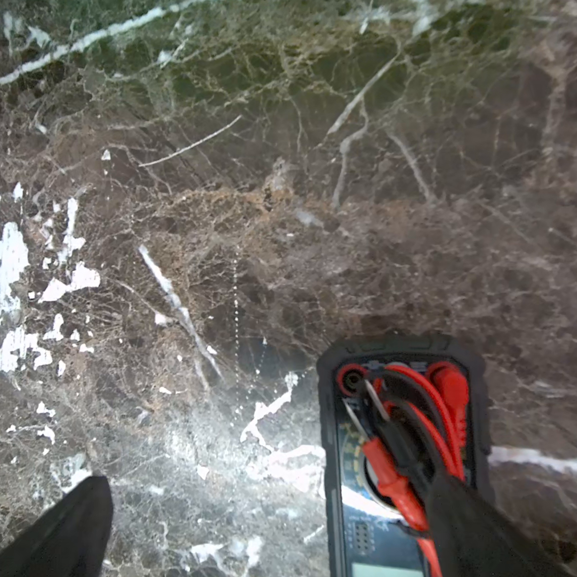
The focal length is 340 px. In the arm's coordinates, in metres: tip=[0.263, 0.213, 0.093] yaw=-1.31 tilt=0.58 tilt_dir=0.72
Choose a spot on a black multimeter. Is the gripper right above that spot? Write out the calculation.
Black multimeter: at (380, 569)
Going straight down, the gripper lands at: (313, 417)
Offset right in the image ~ 0.031 m
Offset up in the image ~ -0.049 m
Image right, in the arm's axes = (cos(yaw), sin(yaw)) = (cos(-1.31), sin(-1.31)) = (0.258, -0.966)
Image up, in the arm's axes = (-sin(yaw), cos(yaw)) = (0.966, 0.258)
Move = offset right * image right + offset up * image up = 0.031 * (0.258, -0.966) + (-0.049) * (0.966, 0.258) = (-0.039, -0.043) m
Goal = tip + move = (0.263, 0.213) + (-0.039, -0.043) = (0.224, 0.170) m
Distance to move = sqrt((-0.039)**2 + (-0.043)**2) = 0.058 m
Lined up (within 0.02 m)? 0.058 >= 0.02, so no
